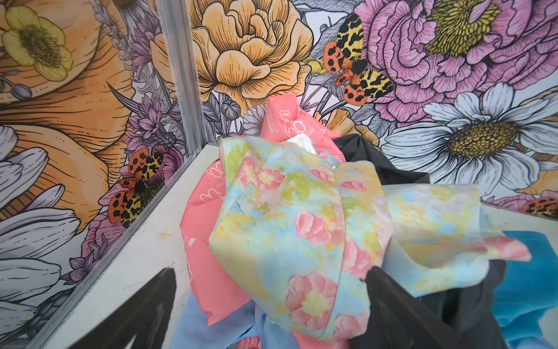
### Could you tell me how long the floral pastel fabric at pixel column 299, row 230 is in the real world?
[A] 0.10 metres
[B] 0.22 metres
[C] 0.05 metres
B

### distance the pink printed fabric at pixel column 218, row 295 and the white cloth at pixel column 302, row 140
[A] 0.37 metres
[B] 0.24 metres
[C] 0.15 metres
B

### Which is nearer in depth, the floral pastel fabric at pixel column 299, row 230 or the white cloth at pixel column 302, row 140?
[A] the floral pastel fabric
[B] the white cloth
A

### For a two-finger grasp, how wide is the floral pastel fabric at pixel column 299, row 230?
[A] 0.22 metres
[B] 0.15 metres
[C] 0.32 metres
B

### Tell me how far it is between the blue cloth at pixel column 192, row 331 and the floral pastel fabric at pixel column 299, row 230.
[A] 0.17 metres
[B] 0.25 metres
A

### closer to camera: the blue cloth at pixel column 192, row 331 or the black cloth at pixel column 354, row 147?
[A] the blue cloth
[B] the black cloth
A

